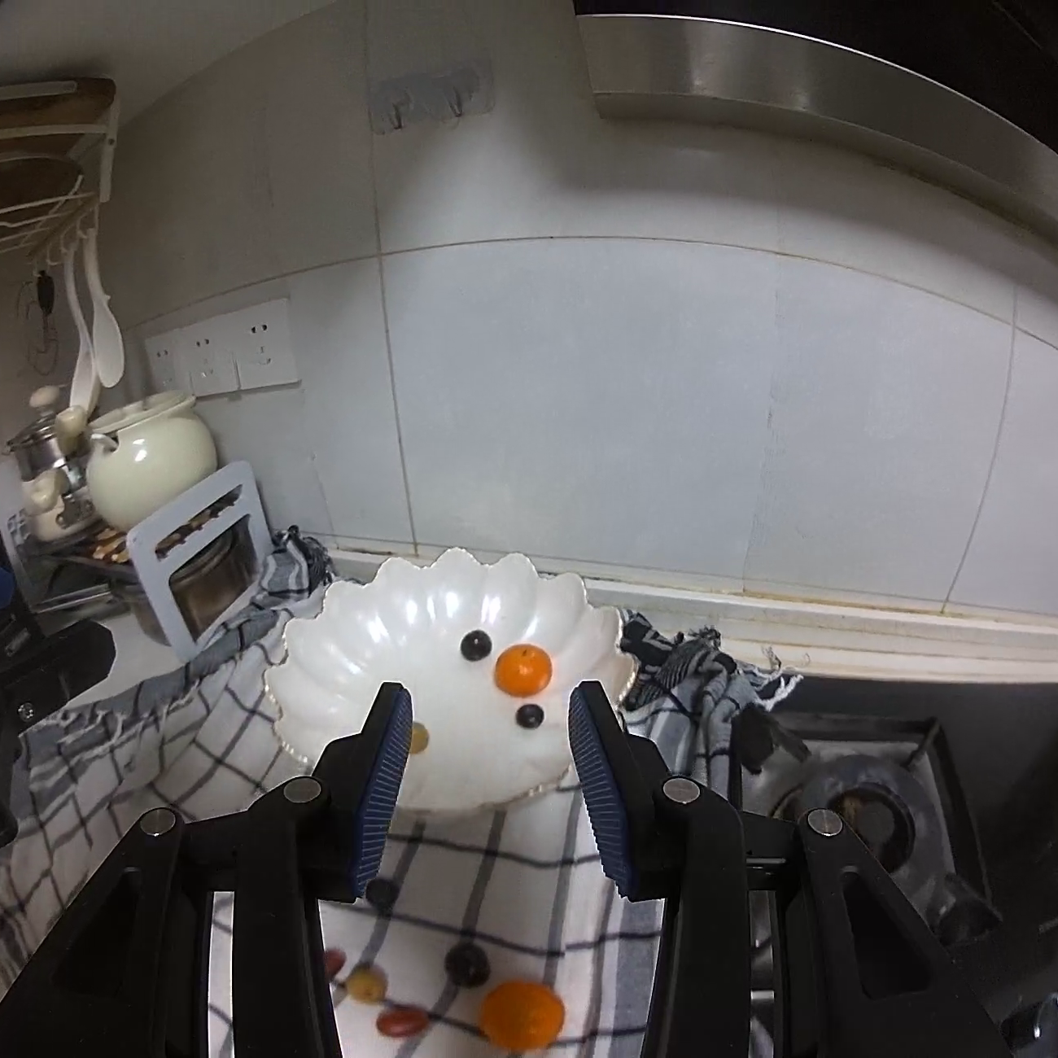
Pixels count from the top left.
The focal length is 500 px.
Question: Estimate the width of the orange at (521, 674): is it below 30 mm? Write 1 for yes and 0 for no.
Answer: 0

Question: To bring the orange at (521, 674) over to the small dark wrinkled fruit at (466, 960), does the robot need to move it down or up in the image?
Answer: down

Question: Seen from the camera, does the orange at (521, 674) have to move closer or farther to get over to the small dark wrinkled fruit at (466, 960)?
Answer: closer

